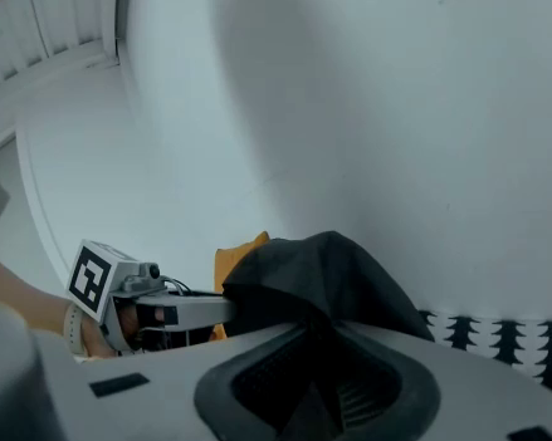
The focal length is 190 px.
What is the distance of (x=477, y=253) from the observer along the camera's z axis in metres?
0.133

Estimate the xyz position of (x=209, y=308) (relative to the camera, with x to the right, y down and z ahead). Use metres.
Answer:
(-0.066, 0.083, 0.175)

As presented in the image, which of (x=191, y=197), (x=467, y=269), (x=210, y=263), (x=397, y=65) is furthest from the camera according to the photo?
(x=210, y=263)

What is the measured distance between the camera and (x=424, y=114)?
0.408 feet

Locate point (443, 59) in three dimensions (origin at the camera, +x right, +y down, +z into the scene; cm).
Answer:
(12.8, -13.8, 8.7)

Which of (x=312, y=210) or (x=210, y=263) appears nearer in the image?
(x=312, y=210)

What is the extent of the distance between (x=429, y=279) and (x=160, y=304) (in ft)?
1.040

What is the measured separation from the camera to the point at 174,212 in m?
1.325

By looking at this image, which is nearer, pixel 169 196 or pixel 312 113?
pixel 312 113

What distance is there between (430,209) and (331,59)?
0.667 feet

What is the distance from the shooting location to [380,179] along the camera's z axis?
19.4 cm

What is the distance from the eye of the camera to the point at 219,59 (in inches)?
12.56

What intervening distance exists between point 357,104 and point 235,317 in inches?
10.11

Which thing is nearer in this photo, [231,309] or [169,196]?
[231,309]

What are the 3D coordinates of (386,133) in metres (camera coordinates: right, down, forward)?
(0.111, -0.092, 0.163)

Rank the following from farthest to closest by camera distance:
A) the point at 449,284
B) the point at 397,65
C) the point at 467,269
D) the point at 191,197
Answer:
1. the point at 191,197
2. the point at 449,284
3. the point at 467,269
4. the point at 397,65

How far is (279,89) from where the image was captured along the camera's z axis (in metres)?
0.247

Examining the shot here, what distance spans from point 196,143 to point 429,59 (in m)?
0.617

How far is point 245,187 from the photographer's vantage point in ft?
1.528

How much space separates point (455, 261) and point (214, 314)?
274mm

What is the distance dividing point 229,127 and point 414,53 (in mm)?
370

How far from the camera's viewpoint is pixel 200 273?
4.495 feet

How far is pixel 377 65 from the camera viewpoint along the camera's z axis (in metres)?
0.135
